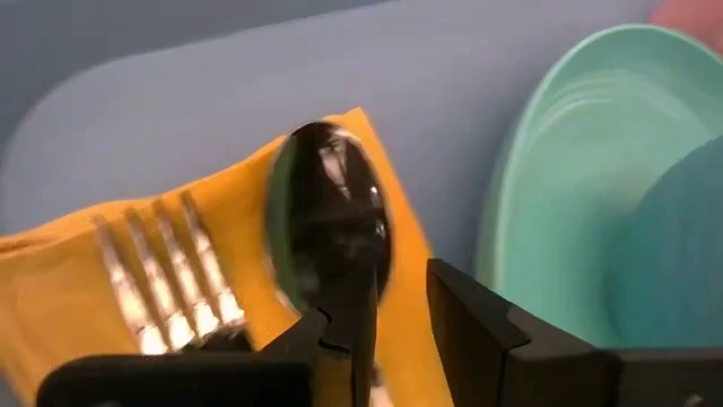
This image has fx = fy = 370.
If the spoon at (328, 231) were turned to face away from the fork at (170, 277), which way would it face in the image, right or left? right
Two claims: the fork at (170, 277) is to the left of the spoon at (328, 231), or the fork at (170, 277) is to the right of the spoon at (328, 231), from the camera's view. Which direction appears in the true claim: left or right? left
